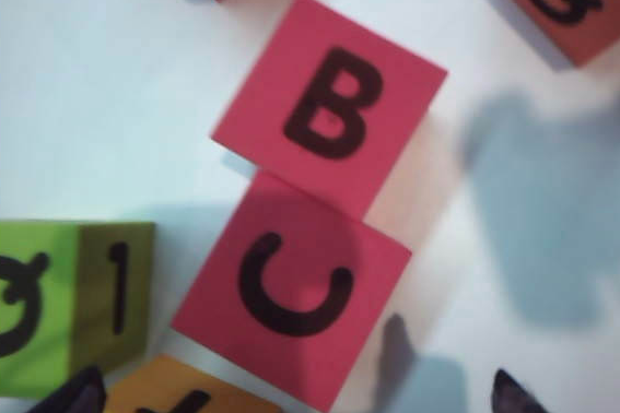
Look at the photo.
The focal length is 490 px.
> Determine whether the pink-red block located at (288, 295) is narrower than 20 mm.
No.
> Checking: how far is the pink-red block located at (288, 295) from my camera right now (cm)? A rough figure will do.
14 cm.
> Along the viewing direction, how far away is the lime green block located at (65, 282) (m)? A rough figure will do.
0.14 m.
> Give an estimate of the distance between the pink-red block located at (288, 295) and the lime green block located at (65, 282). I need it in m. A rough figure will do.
0.06 m.
